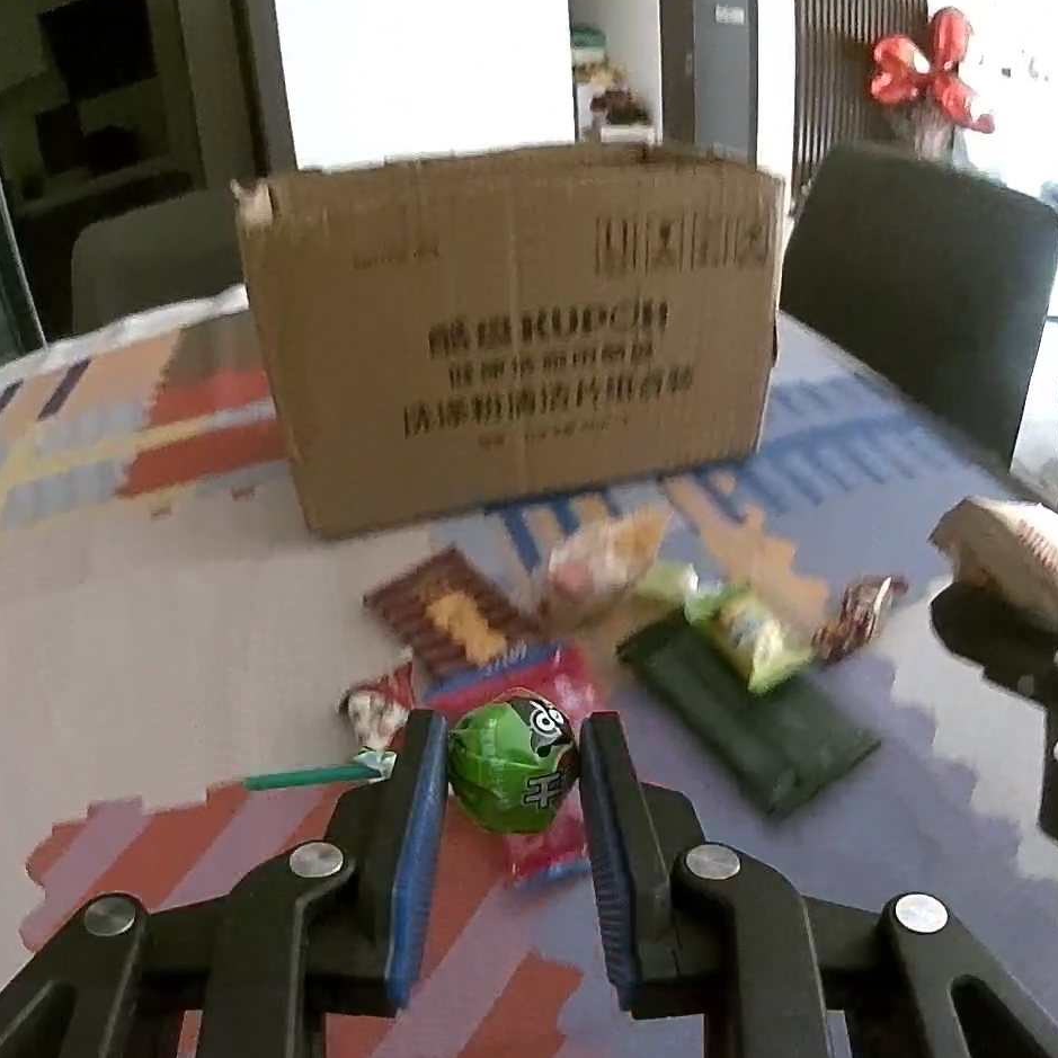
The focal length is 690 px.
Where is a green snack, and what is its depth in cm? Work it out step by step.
Location: (510, 754)
Opposite edges: (512, 690), (512, 833)
Span in the image = 833 - 690 = 143 px
Physical span ≈ 2.5 cm
Depth = focal length · physical span / span in the image = 690 · 2.5 / 143 = 12.1 cm
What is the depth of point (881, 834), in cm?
18.5
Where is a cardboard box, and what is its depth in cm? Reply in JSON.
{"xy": [492, 327], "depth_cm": 26.7}
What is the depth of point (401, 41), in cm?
110.3
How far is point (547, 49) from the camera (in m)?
1.18
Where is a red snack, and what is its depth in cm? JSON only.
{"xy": [442, 606], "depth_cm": 26.7}
